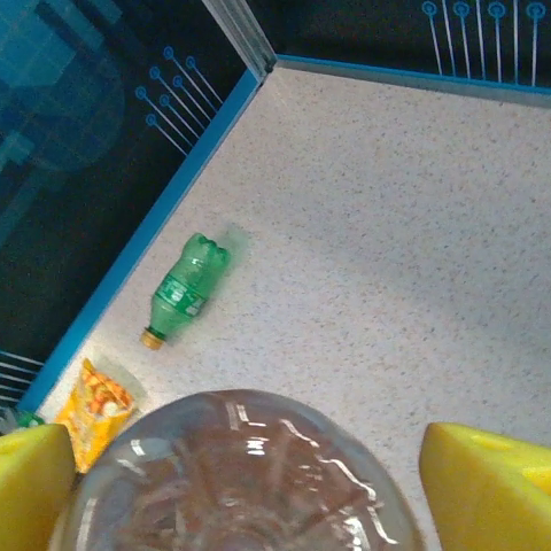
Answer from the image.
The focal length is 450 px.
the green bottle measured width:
0.064 m
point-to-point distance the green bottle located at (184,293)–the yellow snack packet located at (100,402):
0.187 m
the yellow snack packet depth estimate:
0.594 m
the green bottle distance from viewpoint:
0.567 m
